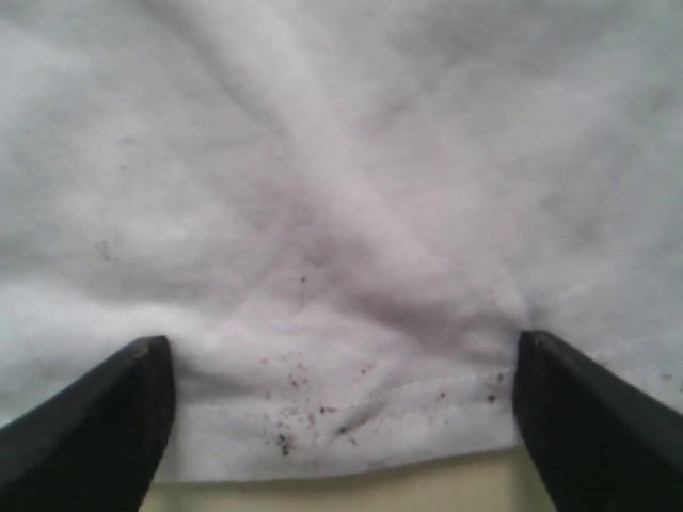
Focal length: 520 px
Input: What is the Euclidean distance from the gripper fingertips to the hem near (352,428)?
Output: 13 mm
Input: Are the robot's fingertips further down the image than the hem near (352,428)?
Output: no
